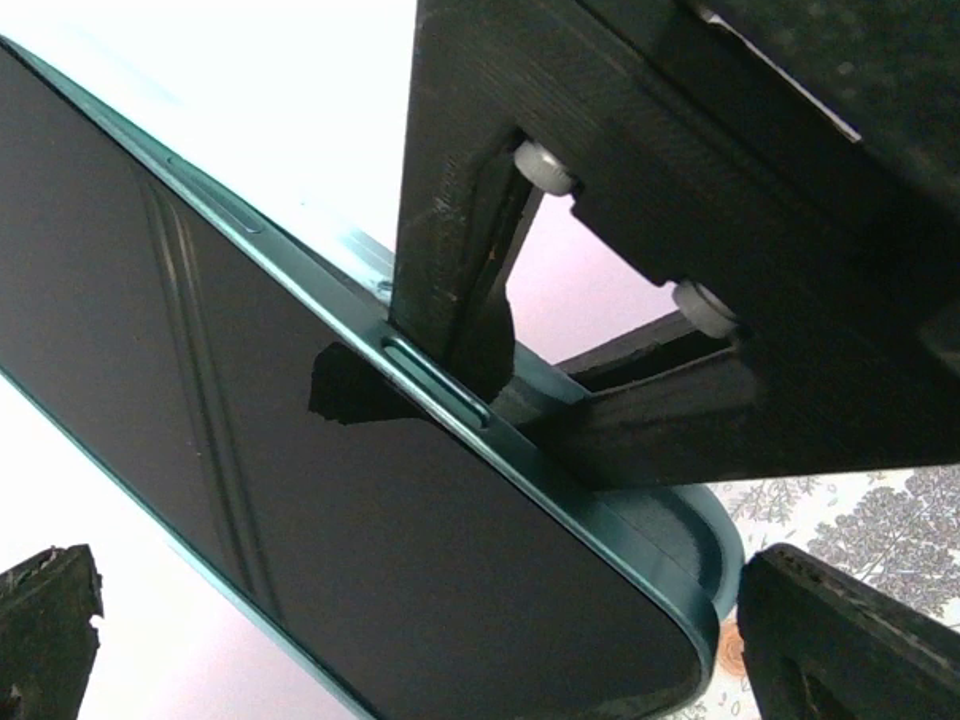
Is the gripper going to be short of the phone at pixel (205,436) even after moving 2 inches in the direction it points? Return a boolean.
false
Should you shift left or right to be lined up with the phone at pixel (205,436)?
left
